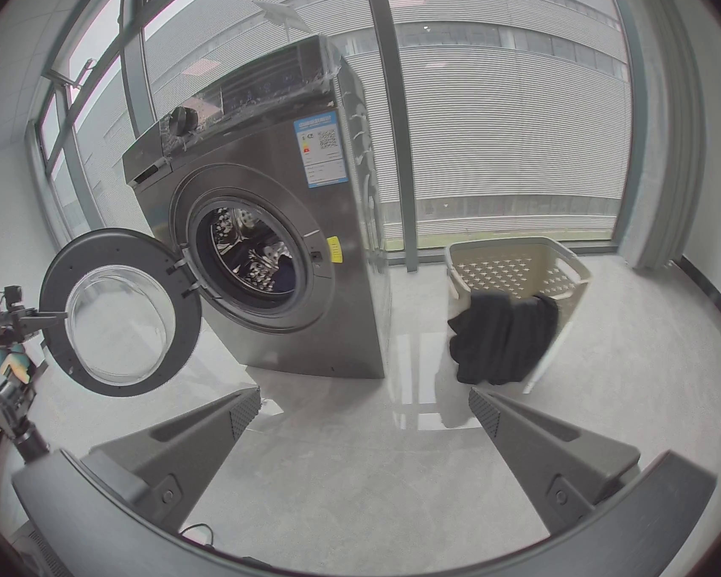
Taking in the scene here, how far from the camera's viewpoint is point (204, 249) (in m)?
0.510

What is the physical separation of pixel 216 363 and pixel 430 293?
3.361ft

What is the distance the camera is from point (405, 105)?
69.5cm

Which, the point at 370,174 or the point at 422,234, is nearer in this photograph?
the point at 370,174

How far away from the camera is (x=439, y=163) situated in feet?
3.083

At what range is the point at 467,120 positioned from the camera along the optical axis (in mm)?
789

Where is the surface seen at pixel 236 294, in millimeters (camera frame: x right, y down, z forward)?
(-358, 18, 589)

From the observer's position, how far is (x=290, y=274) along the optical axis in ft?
2.145

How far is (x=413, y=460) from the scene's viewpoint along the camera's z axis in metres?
0.482

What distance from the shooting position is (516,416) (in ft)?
0.206

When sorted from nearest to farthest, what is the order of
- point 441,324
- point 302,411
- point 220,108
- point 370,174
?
point 220,108, point 370,174, point 302,411, point 441,324

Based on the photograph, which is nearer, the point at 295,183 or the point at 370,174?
the point at 295,183

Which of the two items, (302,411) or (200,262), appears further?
(302,411)

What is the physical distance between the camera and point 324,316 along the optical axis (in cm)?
53.2

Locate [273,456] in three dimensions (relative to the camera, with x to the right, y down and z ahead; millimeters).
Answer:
(-253, 494, 532)

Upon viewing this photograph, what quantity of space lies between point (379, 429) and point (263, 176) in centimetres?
67.8

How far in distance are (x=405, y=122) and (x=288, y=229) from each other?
710 mm

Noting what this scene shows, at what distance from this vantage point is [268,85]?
0.239 m

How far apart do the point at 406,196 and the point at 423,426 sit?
2.893 ft

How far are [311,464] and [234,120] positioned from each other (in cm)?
80.1

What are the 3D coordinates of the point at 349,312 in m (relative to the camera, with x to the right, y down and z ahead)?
(-0.026, 0.055, 0.509)

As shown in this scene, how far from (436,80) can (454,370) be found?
117.7 centimetres

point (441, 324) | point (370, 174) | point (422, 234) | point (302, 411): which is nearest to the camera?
point (370, 174)
